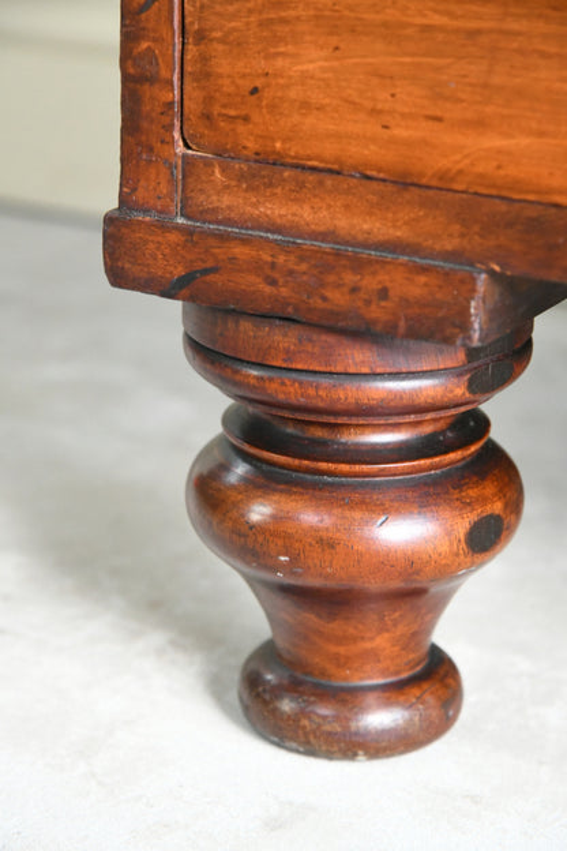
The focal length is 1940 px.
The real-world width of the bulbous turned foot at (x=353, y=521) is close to 4 inches.
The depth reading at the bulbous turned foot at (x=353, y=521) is 26 inches.
